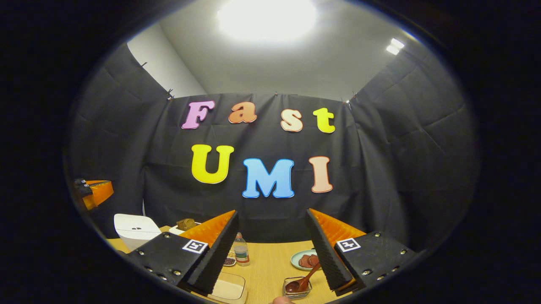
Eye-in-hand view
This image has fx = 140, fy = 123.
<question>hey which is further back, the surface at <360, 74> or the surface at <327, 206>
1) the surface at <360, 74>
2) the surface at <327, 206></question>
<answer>1) the surface at <360, 74></answer>
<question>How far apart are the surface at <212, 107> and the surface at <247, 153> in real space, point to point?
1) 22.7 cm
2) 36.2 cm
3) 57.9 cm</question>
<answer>3) 57.9 cm</answer>
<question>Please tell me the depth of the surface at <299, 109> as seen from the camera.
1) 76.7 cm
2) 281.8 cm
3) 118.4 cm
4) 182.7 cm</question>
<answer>3) 118.4 cm</answer>
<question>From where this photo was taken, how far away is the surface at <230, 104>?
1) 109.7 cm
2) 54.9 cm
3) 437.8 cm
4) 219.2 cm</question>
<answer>1) 109.7 cm</answer>
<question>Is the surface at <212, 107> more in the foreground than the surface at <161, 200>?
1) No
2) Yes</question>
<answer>1) No</answer>
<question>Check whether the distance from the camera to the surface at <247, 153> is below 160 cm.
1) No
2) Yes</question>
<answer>2) Yes</answer>
